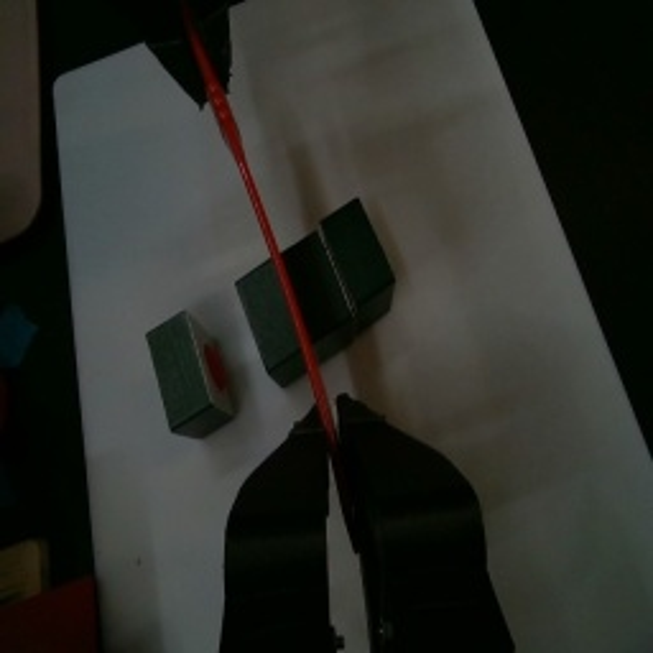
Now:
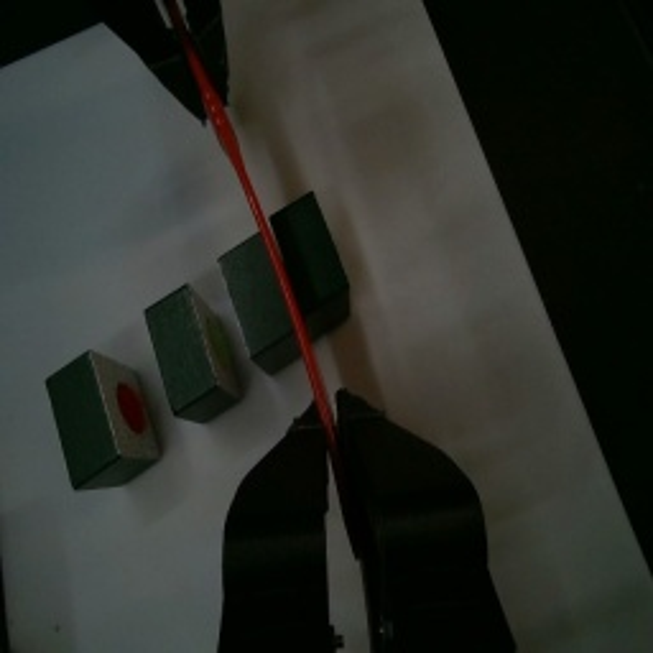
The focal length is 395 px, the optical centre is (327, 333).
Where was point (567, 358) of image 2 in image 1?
[613, 351]
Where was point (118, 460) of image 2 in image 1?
[210, 408]
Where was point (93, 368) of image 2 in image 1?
[187, 326]
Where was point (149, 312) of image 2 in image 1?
[240, 279]
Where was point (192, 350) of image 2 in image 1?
[280, 315]
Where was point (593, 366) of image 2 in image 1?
[637, 359]
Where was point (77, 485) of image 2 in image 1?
[173, 428]
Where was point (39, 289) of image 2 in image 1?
[125, 260]
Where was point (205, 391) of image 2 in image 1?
[291, 351]
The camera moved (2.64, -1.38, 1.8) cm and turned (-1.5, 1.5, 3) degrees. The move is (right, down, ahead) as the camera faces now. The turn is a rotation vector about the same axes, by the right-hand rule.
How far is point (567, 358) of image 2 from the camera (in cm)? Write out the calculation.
Match in image 1: (613, 351)
Lens distortion: small
With the camera's turn undone = (613, 351) rotated by (1.5, -1.5, -3) degrees = (598, 326)
Parallax in y = 326 - 358 = -32 px
Pixels from centre = 326 - 333 = -7 px
Depth = (focal length · move down - pixels from centre · move ahead) / parallax = (395 · (-1.38) - (-7) · 1.8) / (-32) = (-545.1 - (-12.6)) / (-32) = -532.5 / (-32) = 16.6 cm
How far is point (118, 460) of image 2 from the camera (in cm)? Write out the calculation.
Match in image 1: (210, 408)
Lens distortion: small, but non-square pixels can throw off triangulation
Estimated depth ≈ 14.9 cm
